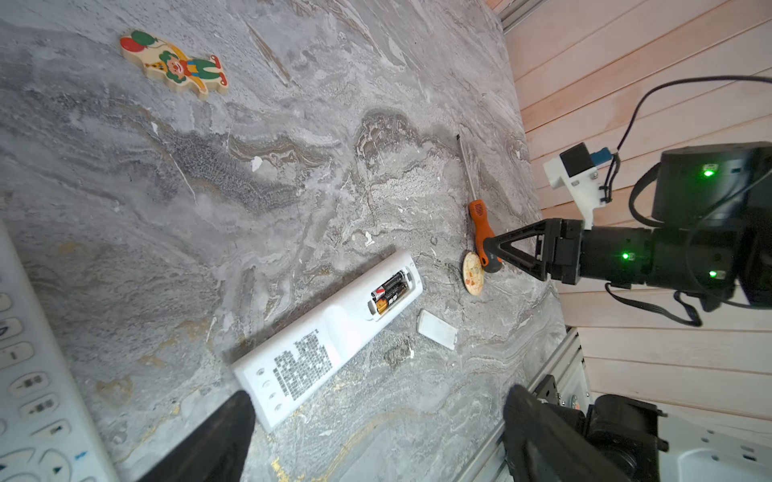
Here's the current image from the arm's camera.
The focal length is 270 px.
Which of the screwdriver near [491, 263] and the white remote control near [288, 367] is closer to the fingertips? -> white remote control
